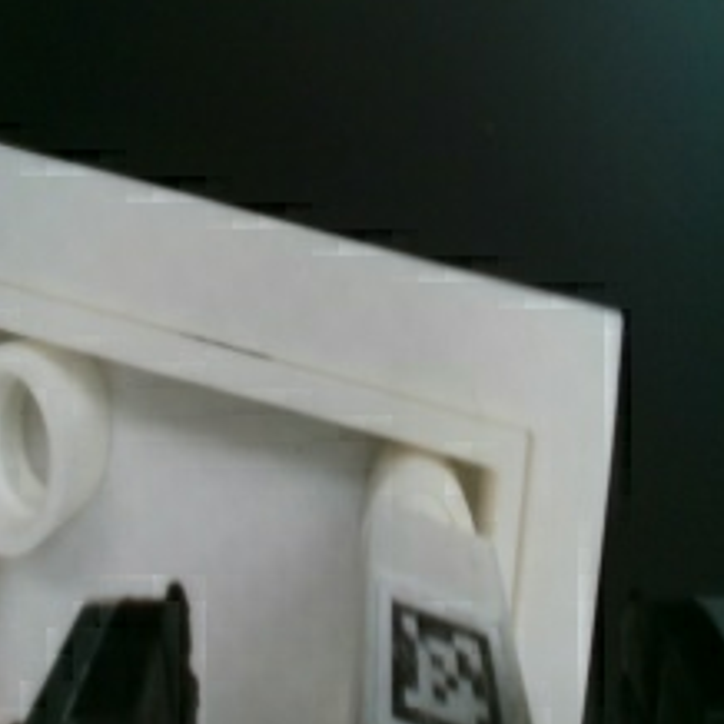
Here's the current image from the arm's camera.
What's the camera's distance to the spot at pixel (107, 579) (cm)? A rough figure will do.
around 17 cm
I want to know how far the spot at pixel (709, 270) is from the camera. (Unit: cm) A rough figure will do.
around 16 cm
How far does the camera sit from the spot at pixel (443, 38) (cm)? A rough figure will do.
around 16 cm
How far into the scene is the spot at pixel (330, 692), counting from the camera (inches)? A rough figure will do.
around 7 in
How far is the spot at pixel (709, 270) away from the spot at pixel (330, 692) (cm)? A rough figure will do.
around 14 cm
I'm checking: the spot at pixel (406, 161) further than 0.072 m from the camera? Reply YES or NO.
YES
